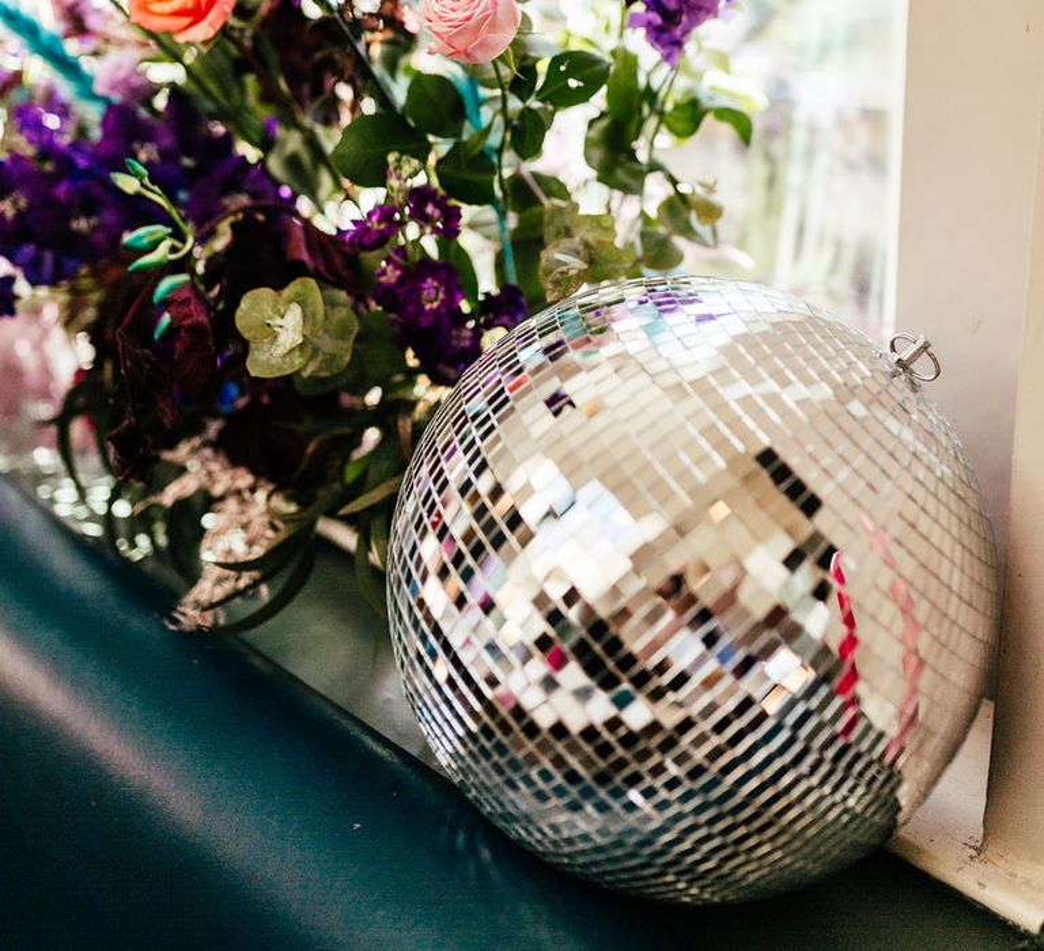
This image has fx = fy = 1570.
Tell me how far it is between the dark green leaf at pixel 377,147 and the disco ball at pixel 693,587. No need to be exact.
About 36 cm apart.

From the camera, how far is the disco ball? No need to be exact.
I'd estimate 66 cm.

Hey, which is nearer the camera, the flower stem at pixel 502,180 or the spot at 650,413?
the spot at 650,413

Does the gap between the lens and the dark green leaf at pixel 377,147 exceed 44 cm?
Yes.

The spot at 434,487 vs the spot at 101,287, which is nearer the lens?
Looks like the spot at 434,487.

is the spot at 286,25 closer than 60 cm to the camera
No.

